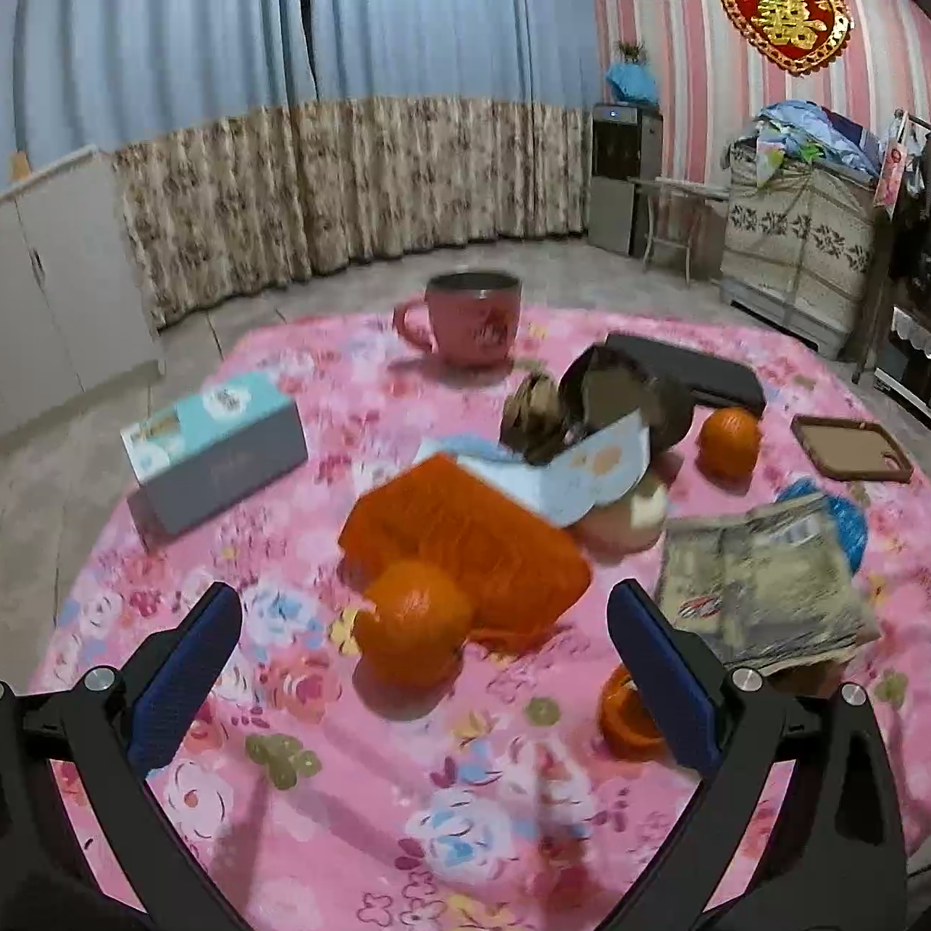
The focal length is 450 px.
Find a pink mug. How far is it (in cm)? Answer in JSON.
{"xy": [473, 319], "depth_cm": 33.0}
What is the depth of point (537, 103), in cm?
201.7
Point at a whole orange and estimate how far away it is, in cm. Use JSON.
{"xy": [419, 627], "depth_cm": 15.5}
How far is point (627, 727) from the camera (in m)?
0.135
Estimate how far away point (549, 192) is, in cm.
244.0
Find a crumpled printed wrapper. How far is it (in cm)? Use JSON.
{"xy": [763, 587], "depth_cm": 13.7}
